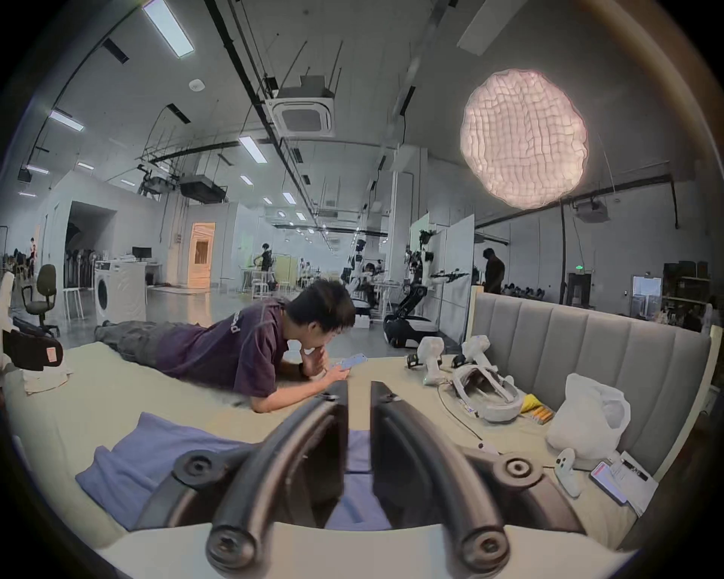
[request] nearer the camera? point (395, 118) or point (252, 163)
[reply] point (395, 118)
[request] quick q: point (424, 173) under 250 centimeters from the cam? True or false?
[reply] false
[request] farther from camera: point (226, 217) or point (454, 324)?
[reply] point (226, 217)
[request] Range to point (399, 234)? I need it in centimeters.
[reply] ~587 centimeters
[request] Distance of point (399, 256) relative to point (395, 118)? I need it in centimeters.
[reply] ~353 centimeters
